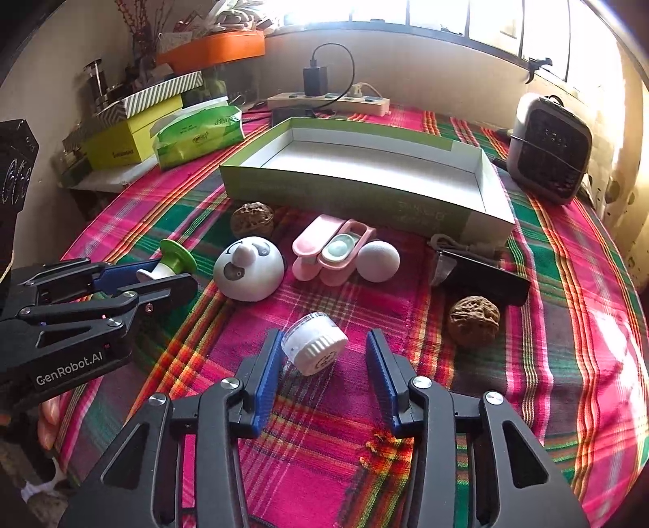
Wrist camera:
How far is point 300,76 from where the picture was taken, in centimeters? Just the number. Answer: 50.2
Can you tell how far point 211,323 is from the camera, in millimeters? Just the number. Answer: 137
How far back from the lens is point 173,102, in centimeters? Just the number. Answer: 34.3
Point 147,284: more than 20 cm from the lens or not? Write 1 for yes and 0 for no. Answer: 0
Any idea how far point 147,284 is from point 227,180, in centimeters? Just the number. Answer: 12.5
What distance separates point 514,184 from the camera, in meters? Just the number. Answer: 0.241
